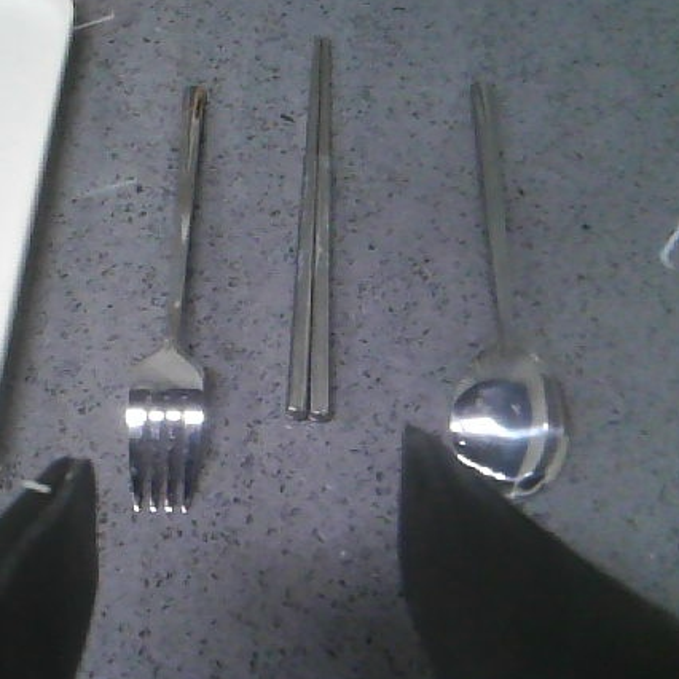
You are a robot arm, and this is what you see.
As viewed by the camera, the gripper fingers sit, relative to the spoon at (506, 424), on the left.
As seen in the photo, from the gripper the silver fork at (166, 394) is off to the left.
